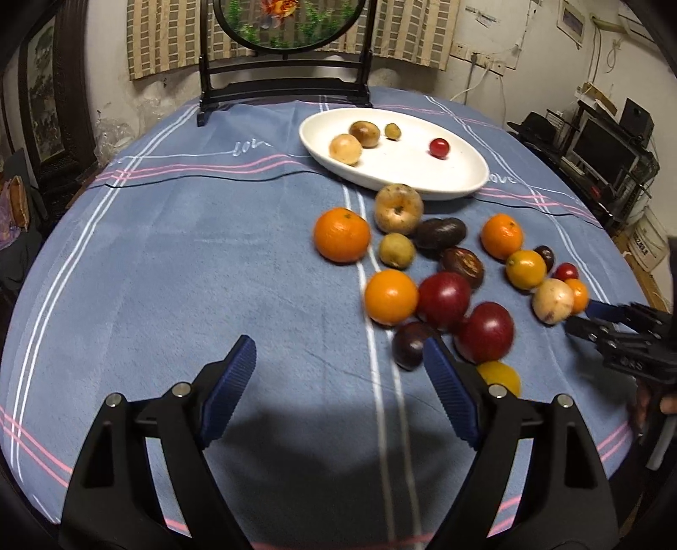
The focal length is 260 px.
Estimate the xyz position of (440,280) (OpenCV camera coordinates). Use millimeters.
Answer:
(65, 8, 157)

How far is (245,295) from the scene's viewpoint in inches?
6.91

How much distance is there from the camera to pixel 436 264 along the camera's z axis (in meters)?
0.213

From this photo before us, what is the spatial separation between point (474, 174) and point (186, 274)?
349 mm

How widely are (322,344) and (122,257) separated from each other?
20.3 cm

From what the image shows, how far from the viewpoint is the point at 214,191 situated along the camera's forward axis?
248mm

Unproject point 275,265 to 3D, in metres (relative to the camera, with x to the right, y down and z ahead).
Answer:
(-0.048, -0.002, 0.195)

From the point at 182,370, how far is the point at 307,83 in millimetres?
561

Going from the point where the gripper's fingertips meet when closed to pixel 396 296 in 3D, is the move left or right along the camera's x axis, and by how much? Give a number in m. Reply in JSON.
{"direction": "right", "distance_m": 0.035}

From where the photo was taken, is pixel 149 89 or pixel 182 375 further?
pixel 149 89

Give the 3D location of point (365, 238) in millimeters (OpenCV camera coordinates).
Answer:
(21, -22, 192)

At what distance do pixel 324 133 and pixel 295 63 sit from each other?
0.833 feet

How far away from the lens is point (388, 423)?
0.417 feet

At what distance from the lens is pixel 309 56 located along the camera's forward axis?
0.850m

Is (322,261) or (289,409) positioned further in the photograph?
(322,261)

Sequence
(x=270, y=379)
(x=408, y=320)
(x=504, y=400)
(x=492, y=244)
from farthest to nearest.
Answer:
(x=492, y=244) > (x=408, y=320) > (x=270, y=379) > (x=504, y=400)

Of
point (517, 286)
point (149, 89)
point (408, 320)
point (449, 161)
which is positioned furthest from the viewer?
point (149, 89)

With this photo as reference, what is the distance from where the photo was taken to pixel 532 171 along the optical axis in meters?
0.383

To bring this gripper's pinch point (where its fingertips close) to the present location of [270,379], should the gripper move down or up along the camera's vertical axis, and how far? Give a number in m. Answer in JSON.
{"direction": "down", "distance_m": 0.031}

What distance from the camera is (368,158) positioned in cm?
31.2

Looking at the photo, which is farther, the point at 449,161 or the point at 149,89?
the point at 149,89

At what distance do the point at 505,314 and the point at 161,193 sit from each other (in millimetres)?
346

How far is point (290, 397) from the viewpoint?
13.4cm

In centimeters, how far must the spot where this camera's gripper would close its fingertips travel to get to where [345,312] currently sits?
4.6

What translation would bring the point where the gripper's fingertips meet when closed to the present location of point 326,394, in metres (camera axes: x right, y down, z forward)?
(-0.007, 0.038, 0.007)

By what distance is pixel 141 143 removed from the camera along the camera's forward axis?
0.314 metres

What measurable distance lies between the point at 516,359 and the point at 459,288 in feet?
0.264
